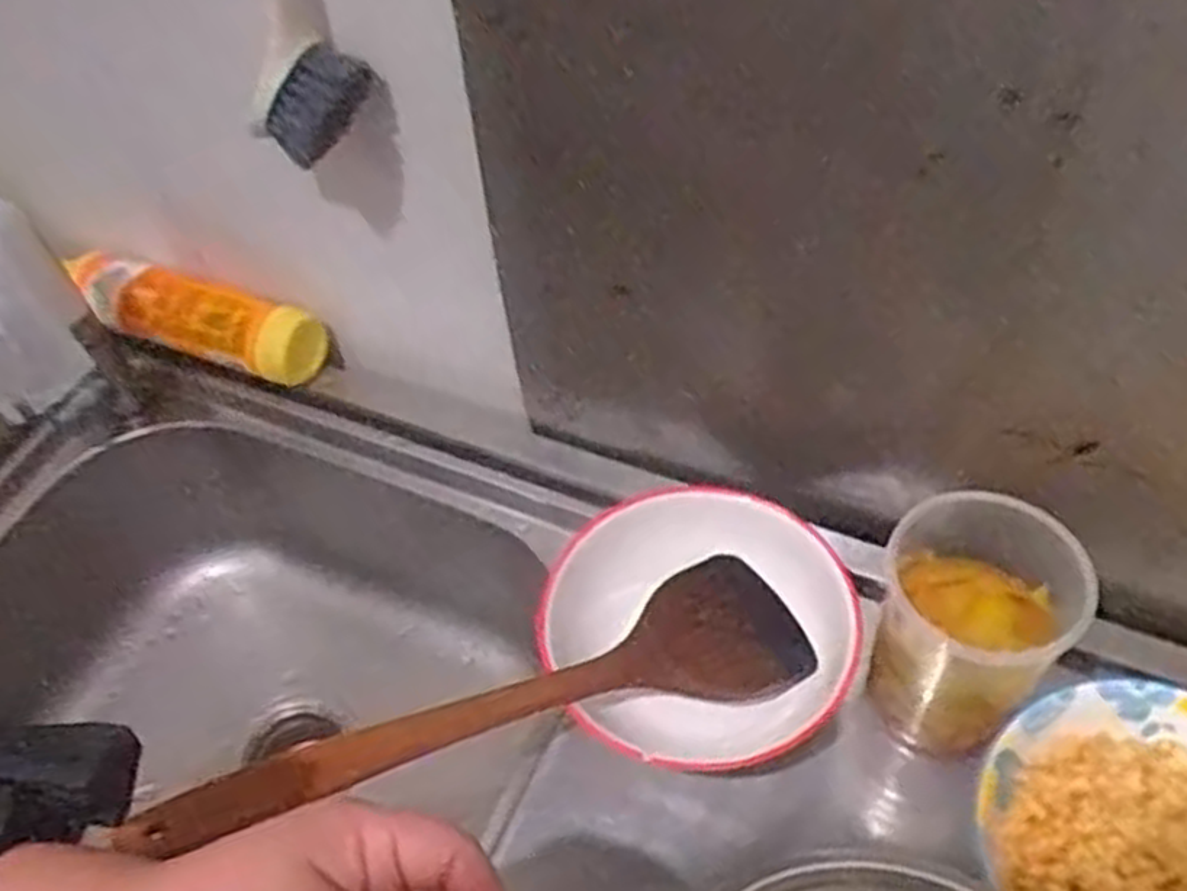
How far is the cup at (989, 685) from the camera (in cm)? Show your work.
Opposite edges: (964, 490), (964, 752)
Physical size ≈ 14.3 cm
Apparent size = 752 − 490 = 262 px
Focal length ≈ 1080 px
Depth = focal length × physical size ÷ apparent size = 1080 × 14.3 ÷ 262 = 58.9 cm
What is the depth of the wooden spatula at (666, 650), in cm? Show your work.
Opposite edges: (112, 832), (809, 641)
Physical size ≈ 38.5 cm
Apparent size = √((809 − 112)² + (832 − 641)²) = 723 px
Depth = focal length × physical size ÷ apparent size = 1080 × 38.5 ÷ 723 = 57.5 cm
